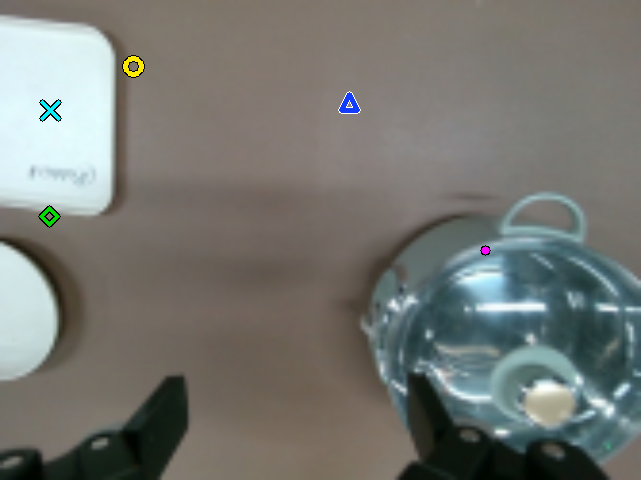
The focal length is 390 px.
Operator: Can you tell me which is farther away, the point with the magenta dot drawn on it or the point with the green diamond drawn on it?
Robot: point with the green diamond drawn on it
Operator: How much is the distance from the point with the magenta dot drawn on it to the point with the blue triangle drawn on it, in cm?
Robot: 22.7
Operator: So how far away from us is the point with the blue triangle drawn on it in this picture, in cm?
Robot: 44.1
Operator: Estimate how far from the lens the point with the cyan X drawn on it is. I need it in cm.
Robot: 46.8
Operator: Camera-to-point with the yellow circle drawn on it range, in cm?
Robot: 45.3
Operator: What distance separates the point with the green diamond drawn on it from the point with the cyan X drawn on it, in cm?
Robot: 13.3
